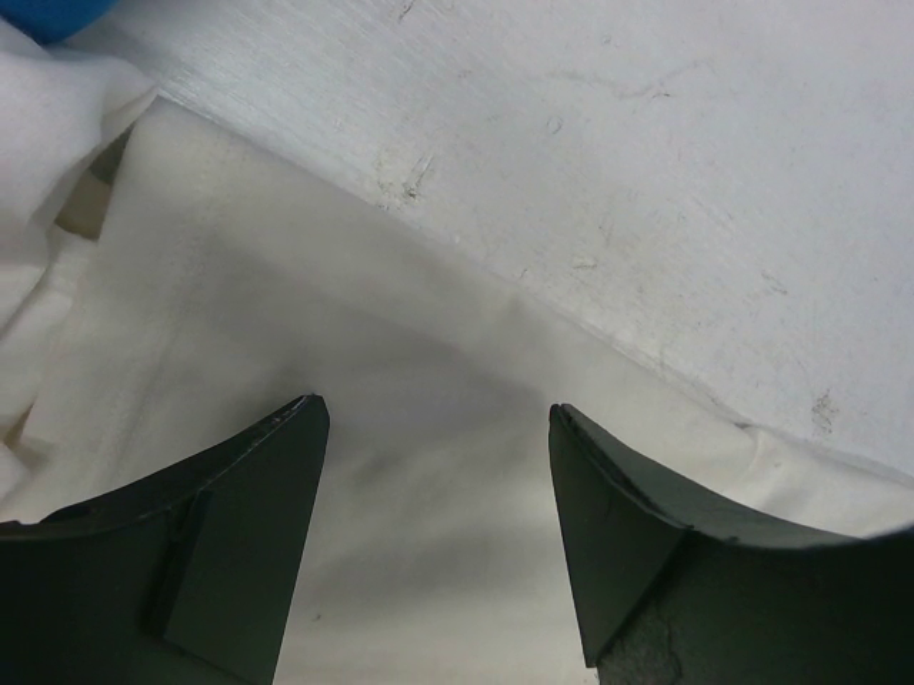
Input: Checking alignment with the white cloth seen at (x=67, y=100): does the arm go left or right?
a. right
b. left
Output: b
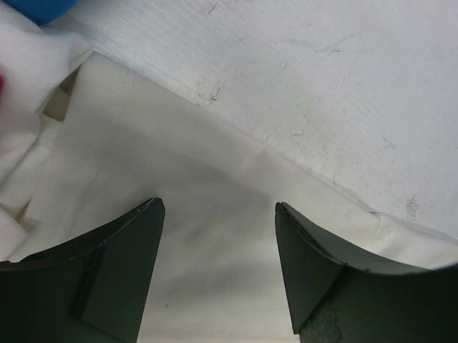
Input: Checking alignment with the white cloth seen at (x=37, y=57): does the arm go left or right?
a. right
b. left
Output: b
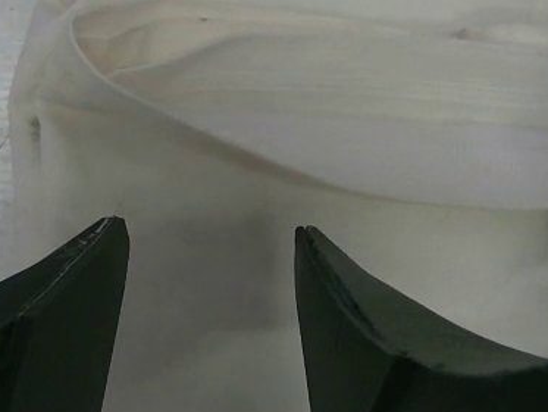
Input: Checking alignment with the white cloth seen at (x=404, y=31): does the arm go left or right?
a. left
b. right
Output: b
